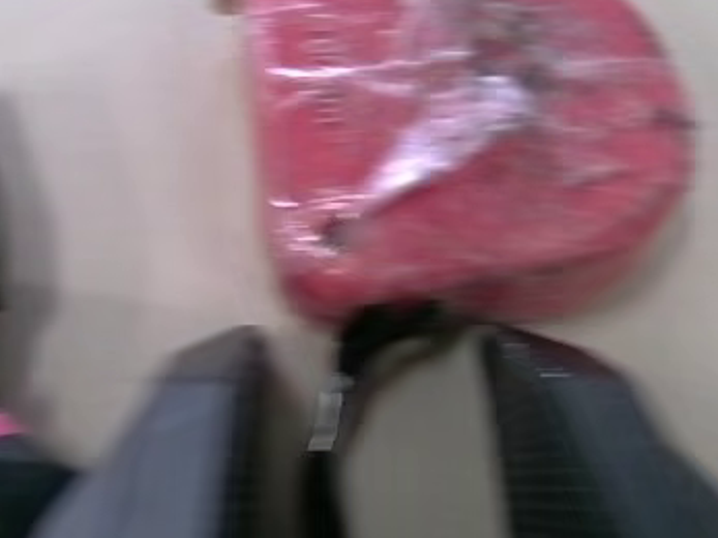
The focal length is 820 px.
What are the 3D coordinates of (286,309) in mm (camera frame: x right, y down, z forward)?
(-9, 5, 102)

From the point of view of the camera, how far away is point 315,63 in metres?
0.106

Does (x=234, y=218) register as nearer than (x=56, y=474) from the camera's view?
No

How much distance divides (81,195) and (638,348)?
7.5 cm

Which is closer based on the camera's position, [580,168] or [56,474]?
[56,474]

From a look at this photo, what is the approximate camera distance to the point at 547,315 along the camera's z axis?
0.107 m

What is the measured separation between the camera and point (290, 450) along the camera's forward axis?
95 mm

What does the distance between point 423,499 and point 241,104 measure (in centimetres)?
6.1

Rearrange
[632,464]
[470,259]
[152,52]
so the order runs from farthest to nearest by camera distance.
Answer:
1. [152,52]
2. [470,259]
3. [632,464]

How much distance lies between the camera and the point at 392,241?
9.5 cm

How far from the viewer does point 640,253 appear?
109 millimetres

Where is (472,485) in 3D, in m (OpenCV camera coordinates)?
(0.013, 0.025, 0.095)

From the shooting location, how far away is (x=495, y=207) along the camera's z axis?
0.319ft

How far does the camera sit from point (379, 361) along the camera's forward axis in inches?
4.02

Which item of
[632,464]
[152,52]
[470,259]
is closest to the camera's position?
[632,464]

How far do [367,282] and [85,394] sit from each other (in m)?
0.035

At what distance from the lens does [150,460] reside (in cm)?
6.8

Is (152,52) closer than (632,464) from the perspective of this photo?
No

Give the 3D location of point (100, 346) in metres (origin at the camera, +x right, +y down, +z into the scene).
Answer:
(-0.031, 0.009, 0.096)

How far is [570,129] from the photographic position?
10.5 cm

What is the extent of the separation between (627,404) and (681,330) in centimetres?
3.1
